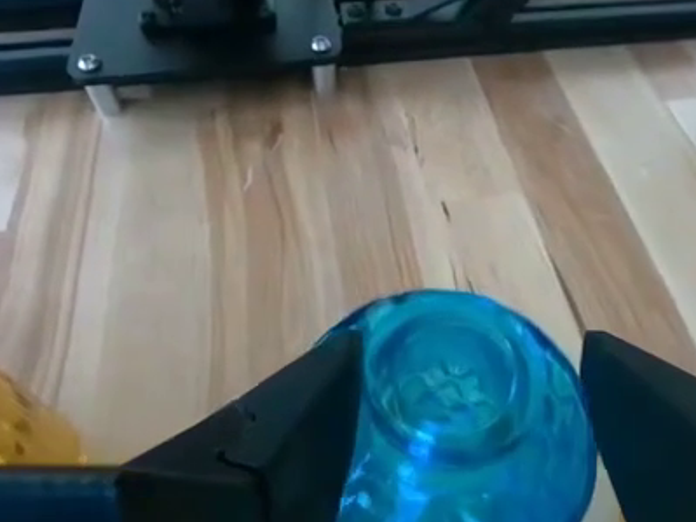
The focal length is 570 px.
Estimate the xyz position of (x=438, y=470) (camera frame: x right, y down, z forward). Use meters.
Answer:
(0.015, 0.035, 0.094)

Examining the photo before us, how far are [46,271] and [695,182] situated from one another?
285 millimetres

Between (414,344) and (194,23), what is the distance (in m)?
0.238

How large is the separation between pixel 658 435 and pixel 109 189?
246 mm

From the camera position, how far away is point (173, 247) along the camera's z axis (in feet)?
0.798

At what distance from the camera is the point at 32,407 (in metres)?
0.168

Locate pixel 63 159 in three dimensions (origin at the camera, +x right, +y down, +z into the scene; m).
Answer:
(-0.127, -0.046, 0.276)

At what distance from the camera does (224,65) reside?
0.903 ft

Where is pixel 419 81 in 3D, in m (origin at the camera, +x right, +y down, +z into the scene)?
(0.039, -0.096, 0.298)

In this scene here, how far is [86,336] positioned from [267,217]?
8.1cm

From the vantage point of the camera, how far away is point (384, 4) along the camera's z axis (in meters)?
0.296

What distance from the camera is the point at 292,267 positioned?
233mm

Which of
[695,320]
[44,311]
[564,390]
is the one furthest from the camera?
[44,311]

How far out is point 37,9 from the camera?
326 mm

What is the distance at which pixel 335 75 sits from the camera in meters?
0.291

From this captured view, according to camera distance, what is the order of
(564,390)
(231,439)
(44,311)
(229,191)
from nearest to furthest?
(231,439), (564,390), (44,311), (229,191)

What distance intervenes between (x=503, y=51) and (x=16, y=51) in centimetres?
24.6

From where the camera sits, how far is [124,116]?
0.958ft

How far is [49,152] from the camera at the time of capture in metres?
0.279

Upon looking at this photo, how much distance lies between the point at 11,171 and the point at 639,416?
280 mm

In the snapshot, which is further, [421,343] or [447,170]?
[447,170]

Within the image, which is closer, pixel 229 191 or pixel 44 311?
pixel 44 311
